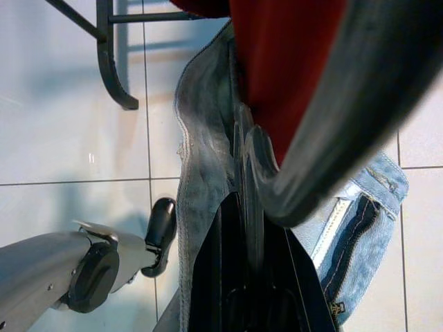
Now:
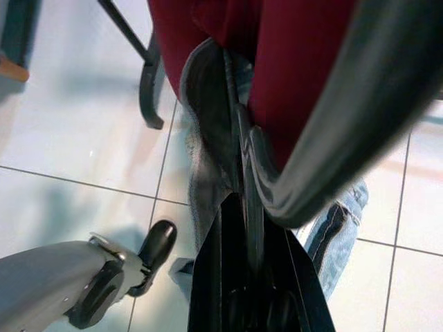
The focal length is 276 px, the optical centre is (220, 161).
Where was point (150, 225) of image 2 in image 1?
[151, 207]
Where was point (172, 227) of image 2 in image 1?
[172, 203]
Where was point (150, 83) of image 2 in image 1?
[109, 61]
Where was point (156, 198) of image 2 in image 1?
[150, 178]
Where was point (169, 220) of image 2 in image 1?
[168, 197]
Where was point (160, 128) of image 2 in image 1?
[137, 107]
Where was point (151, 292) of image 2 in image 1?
[168, 269]
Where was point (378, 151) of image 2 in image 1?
on the gripper
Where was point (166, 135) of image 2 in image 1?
[144, 113]
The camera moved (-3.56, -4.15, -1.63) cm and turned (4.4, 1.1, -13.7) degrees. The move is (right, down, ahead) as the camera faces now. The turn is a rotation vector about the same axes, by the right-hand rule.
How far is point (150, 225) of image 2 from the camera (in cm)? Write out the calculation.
In image 1: (151, 207)
Lens distortion: small
With the camera's turn undone = (151, 207) rotated by (-4.4, -1.1, 13.7) degrees = (133, 210)
Parallax in x = 133 - 150 = -17 px
Pixels from centre = 133 - 220 = -87 px
Depth = (focal length × move right - pixels from centre × move ahead) / parallax = (276 × (-3.56) - (-87) × (-1.63)) / (-17) = (-982.56 - 141.81) / (-17) = -1124.37 / (-17) = 66.1 cm
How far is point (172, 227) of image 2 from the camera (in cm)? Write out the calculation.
In image 1: (172, 203)
Lens distortion: small
With the camera's turn undone = (172, 203) rotated by (-4.4, -1.1, 13.7) degrees = (155, 211)
Parallax in x = 155 - 172 = -17 px
Pixels from centre = 155 - 220 = -65 px
Depth = (focal length × move right - pixels from centre × move ahead) / parallax = (276 × (-3.56) - (-65) × (-1.63)) / (-17) = (-982.56 - 105.95) / (-17) = -1088.51 / (-17) = 64.0 cm
